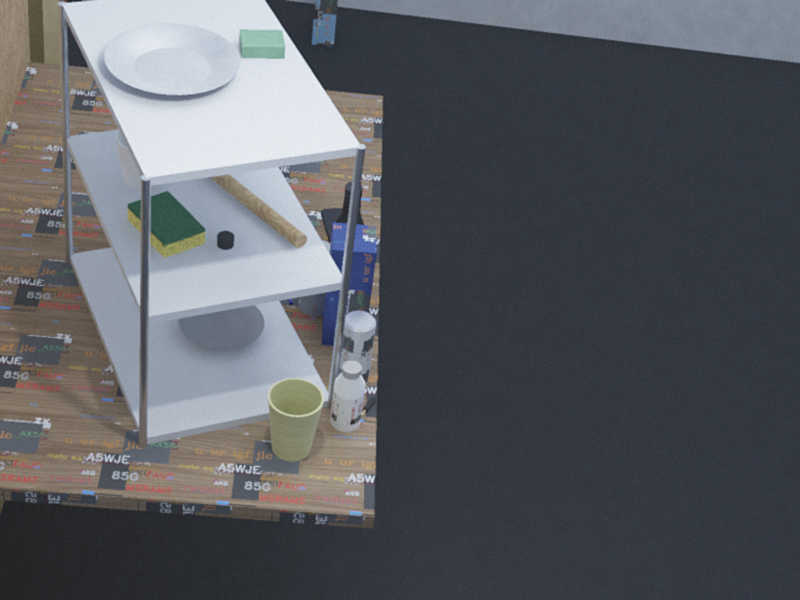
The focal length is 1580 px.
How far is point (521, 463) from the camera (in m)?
3.688
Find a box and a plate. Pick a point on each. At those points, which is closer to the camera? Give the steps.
Box: pixel (262, 44), depth ~ 238.9 cm
Plate: pixel (224, 328), depth ~ 266.6 cm
Depths: 238.9 < 266.6
Answer: box
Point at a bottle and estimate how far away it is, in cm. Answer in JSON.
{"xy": [348, 398], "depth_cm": 248.8}
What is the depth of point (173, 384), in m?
2.553
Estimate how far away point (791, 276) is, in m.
4.365
